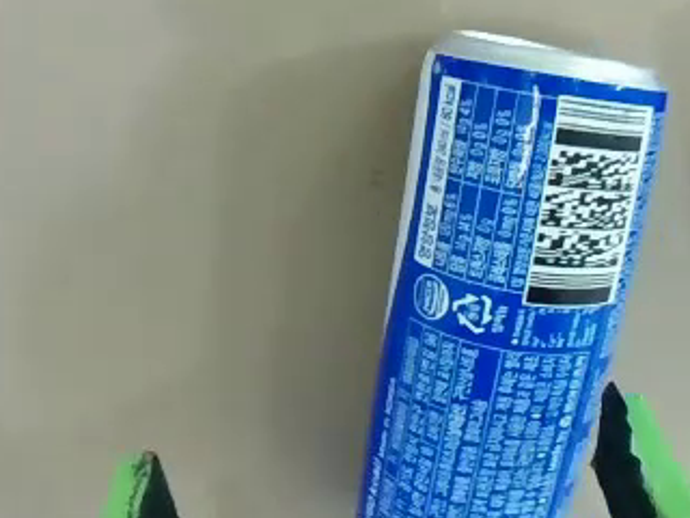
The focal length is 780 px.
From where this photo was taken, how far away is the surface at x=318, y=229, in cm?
18.8 cm
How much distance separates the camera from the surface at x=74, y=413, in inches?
7.5 in
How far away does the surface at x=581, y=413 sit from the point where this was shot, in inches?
6.3 in
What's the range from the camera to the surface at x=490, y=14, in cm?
17.8 cm
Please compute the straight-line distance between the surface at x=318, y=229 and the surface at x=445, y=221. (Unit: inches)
1.8 in
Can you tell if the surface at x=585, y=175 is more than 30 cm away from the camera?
no
